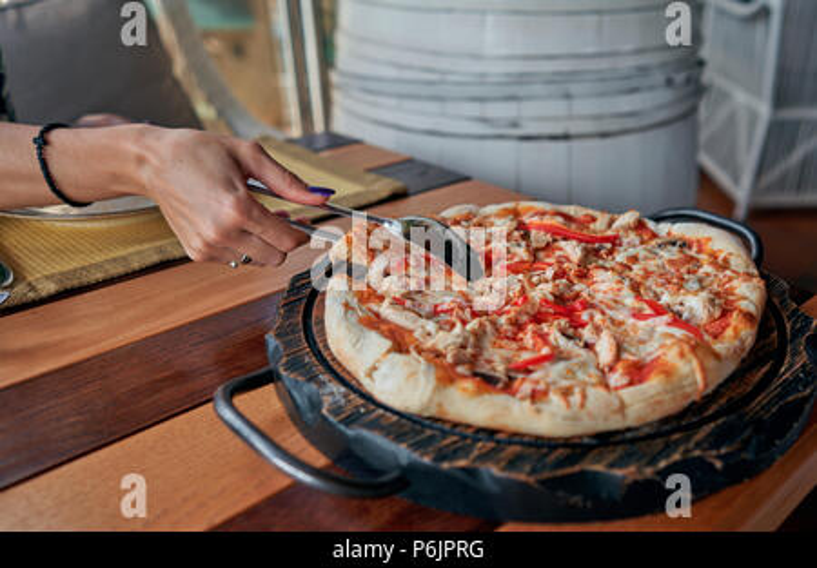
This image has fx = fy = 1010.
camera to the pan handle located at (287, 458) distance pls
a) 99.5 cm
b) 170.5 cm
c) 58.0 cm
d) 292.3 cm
c) 58.0 cm
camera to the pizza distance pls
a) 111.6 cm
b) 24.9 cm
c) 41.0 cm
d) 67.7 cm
d) 67.7 cm
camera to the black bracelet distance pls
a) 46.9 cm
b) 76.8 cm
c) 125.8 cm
b) 76.8 cm
